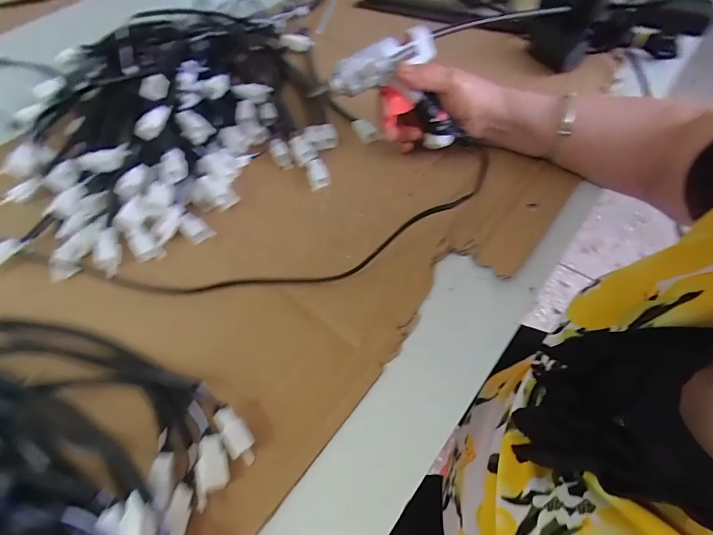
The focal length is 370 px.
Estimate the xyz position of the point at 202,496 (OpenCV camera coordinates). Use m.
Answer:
(-0.093, 0.138, 0.221)

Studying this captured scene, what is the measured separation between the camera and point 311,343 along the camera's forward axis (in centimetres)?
28.4

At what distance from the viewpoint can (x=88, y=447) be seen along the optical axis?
24.1 cm

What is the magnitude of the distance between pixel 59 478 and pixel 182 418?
0.075 meters

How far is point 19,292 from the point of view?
0.320 meters

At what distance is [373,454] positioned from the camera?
0.247m

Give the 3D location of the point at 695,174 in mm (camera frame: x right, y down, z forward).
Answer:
(267, -73, 294)

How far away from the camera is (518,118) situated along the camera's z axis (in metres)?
0.371

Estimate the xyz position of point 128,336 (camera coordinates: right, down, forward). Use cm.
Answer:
(-18.0, 5.5, 29.2)

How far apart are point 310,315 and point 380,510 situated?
5.62 inches

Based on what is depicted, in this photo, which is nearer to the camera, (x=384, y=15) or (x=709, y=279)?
(x=709, y=279)

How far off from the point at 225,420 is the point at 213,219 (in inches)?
7.64

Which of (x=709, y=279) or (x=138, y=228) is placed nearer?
(x=709, y=279)

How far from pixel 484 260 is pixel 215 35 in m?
0.463

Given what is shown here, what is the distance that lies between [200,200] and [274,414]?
21.5 centimetres

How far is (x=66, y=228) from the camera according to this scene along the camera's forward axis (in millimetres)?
351

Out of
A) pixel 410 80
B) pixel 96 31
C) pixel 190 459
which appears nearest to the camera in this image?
pixel 190 459

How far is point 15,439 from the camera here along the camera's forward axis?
0.811 ft

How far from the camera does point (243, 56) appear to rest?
51.1 centimetres

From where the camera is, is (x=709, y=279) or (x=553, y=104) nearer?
(x=709, y=279)

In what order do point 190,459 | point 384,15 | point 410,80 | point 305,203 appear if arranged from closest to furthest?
1. point 190,459
2. point 410,80
3. point 305,203
4. point 384,15

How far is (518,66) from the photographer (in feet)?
1.578

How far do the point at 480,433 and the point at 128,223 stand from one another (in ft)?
1.163
